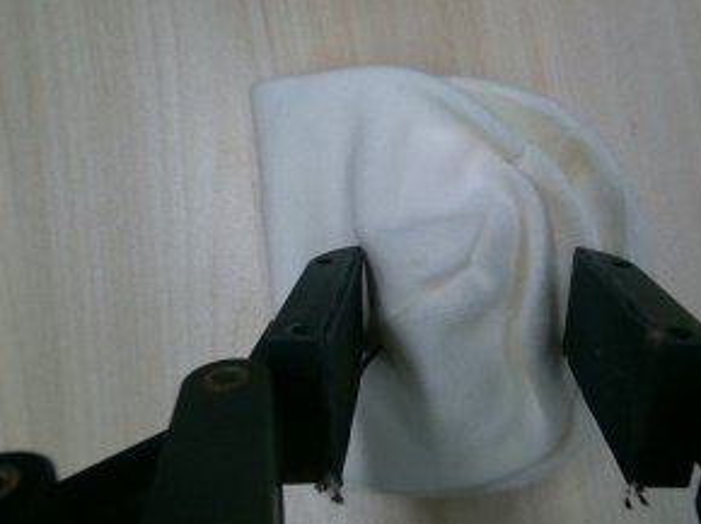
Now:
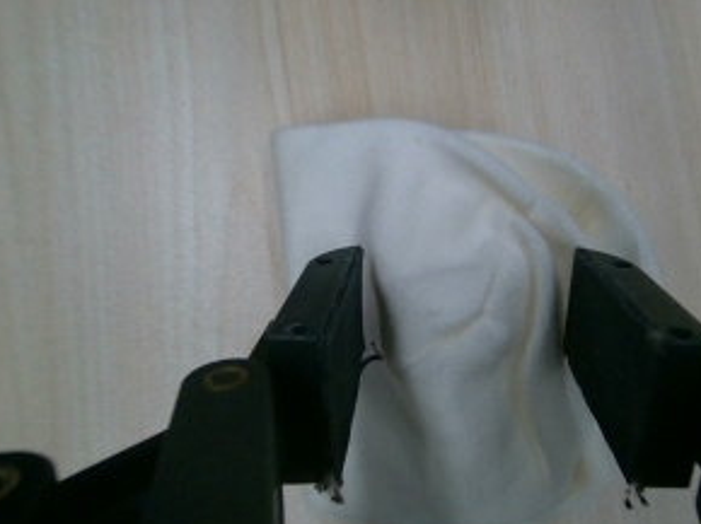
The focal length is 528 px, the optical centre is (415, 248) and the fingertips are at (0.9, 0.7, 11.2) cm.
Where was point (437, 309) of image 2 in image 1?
[422, 258]
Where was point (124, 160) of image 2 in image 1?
[114, 131]
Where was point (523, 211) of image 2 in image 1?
[512, 161]
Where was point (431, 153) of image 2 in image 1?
[415, 101]
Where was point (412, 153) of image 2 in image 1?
[395, 102]
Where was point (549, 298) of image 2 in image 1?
[543, 249]
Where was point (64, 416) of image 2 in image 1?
[69, 411]
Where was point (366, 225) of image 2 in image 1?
[349, 179]
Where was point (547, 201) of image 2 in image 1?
[536, 151]
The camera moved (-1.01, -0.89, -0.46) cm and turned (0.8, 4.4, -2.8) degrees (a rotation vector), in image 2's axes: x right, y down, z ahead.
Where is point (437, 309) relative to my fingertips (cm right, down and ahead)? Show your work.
Match in image 1: (422, 258)
Lens distortion: small
Corrected for the turn = (422, 258) rotated by (-0.8, -4.4, 2.8) degrees = (381, 265)
Disparity in x = 381 - 437 = -56 px
Pixels from centre = 381 - 415 = -34 px
Depth = (focal length * move right - pixels from centre * move ahead) / disparity = (528 * (-1.01) - (-34) * (-0.46)) / (-56) = (-533.28 - 15.64) / (-56) = -548.92 / (-56) = 9.8 cm
Right of the camera = (x - centre x) * depth / focal length = (437 - 415) * 9.8 / 528 = 0.4 cm
Down from the camera = (y - centre y) * depth / focal length = (309 - 248) * 9.8 / 528 = 1.1 cm
From the fingertips = (right, down, depth) - fingertips = (0.4, 1.1, 9.8) - (0.9, 0.7, 11.2) = (-0.5, 0.4, -1.4) cm
Between the fingers? yes
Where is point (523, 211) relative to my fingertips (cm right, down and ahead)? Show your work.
Match in image 1: (512, 161)
Lens distortion: small
Corrected for the turn = (512, 161) rotated by (-0.8, -4.4, 2.8) degrees = (474, 173)
Disparity in x = 474 - 523 = -49 px
Pixels from centre = 474 - 415 = 59 px
Depth = (focal length * move right - pixels from centre * move ahead) / disparity = (528 * (-1.01) - 59 * (-0.46)) / (-49) = (-533.28 - (-27.14)) / (-49) = -506.14 / (-49) = 10.3 cm
Right of the camera = (x - centre x) * depth / focal length = (523 - 415) * 10.3 / 528 = 2.1 cm
Down from the camera = (y - centre y) * depth / focal length = (211 - 248) * 10.3 / 528 = -0.7 cm
From the fingertips = (right, down, depth) - fingertips = (2.1, -0.7, 10.3) - (0.9, 0.7, 11.2) = (1.2, -1.4, -0.9) cm
Between the fingers? maybe
